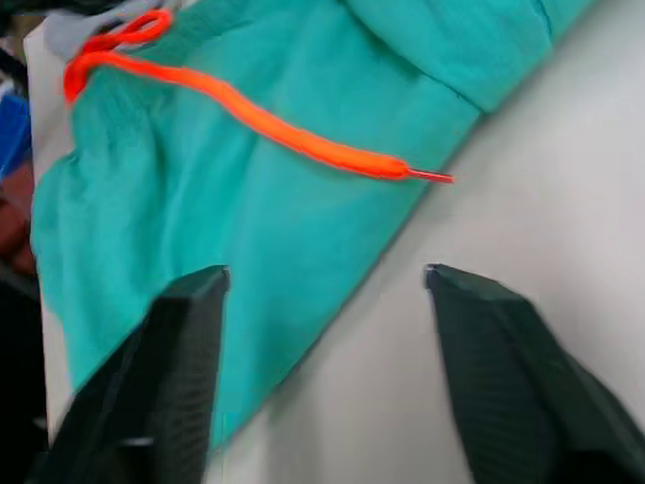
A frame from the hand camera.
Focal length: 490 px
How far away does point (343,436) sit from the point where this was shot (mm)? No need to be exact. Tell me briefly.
The z-distance from the camera to point (343,436) is 132 millimeters.
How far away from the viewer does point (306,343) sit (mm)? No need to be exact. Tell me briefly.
Along the camera's viewing axis, point (306,343) is 146 millimeters out.
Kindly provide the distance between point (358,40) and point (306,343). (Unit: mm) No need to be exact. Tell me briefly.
The real-world distance between point (358,40) and point (306,343) is approximately 101 millimeters.
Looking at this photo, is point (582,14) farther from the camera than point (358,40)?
No
